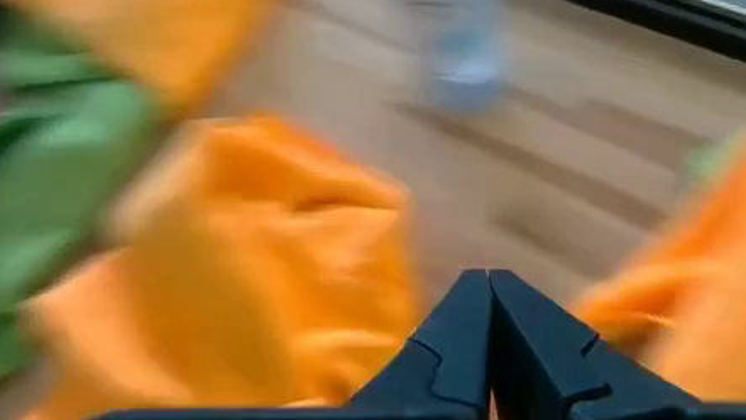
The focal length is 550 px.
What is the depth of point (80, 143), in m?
0.41
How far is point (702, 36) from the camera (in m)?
0.37
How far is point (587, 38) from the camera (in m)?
0.40
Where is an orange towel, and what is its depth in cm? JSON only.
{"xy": [246, 309], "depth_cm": 30.2}
